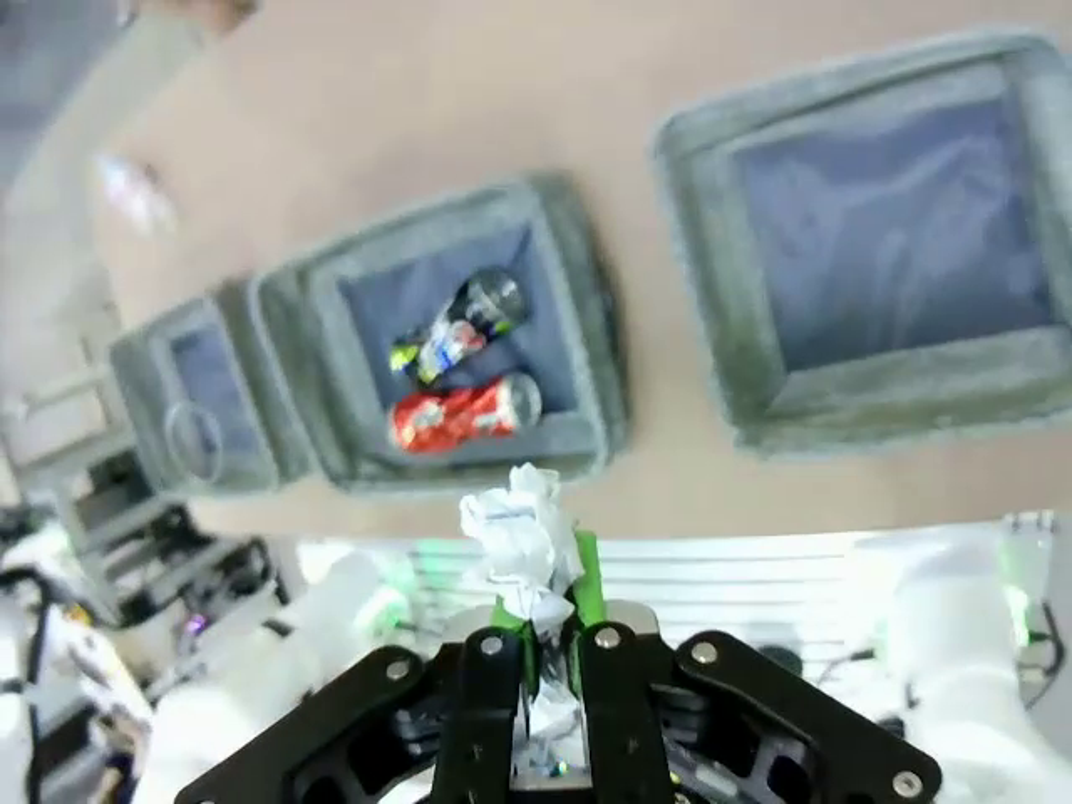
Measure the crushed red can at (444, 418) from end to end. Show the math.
True size ≈ 13.1 cm
Endpoints: (391, 430), (540, 399)
Size in the image = √((540 - 391)² + (430 - 399)²) = 152 px
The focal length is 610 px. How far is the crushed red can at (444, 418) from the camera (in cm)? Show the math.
Distance = focal length · true size / size in the image = 610 · 13.1 / 152 = 52.6 cm
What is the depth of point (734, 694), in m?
0.089
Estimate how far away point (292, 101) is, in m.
0.506
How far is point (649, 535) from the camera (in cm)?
50.8
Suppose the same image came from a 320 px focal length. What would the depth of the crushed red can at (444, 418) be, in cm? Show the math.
Distance = focal length · true size / size in the image = 320 · 13.1 / 152 = 27.6 cm
